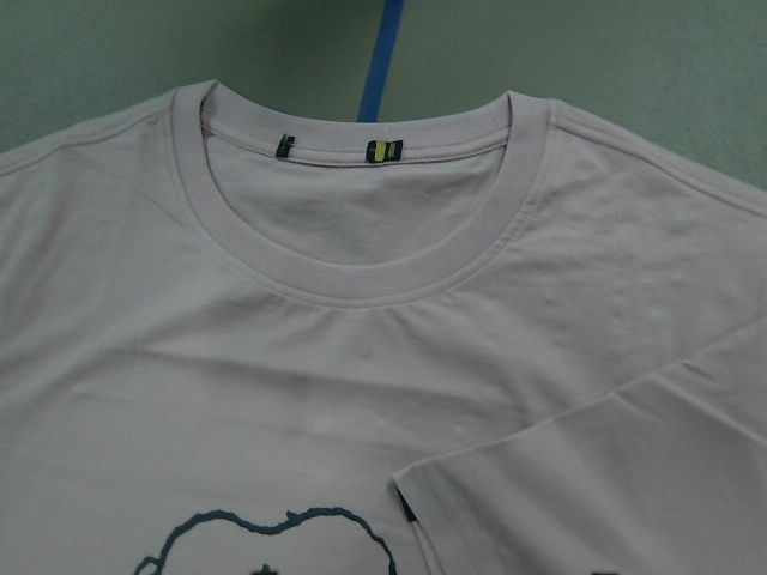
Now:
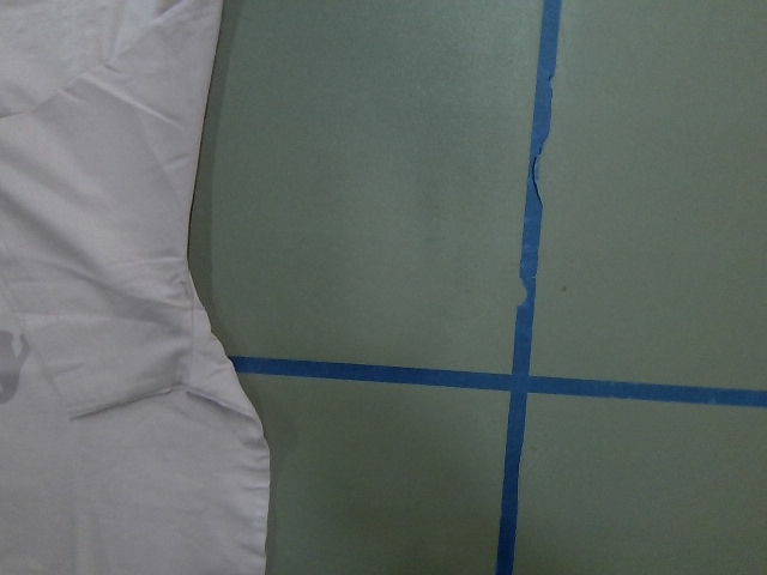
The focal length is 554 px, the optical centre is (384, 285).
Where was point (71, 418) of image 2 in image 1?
out of view
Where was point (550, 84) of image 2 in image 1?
out of view
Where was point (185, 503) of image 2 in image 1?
out of view
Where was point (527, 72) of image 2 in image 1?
out of view
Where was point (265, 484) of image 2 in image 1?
out of view
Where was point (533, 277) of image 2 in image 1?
out of view
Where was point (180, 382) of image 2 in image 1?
out of view
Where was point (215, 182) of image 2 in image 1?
out of view
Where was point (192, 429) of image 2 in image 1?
out of view
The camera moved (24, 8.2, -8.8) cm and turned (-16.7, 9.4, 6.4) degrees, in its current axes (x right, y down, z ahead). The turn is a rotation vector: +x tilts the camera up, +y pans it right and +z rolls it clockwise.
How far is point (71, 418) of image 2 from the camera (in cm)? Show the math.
In image 1: out of view, so can't triangulate
Estimated depth ≈ 32.8 cm
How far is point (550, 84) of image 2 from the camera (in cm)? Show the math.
In image 1: out of view, so can't triangulate
Estimated depth ≈ 31.5 cm
